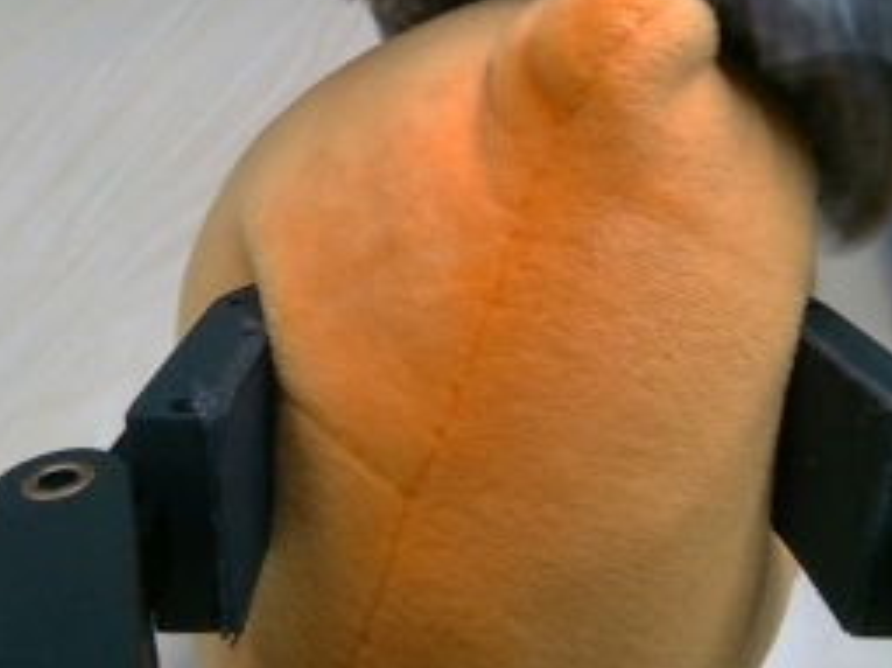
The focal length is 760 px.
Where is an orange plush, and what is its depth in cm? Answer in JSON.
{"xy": [512, 218], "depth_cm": 7.4}
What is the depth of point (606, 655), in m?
0.075
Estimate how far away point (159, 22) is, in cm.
41.8
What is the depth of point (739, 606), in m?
0.082
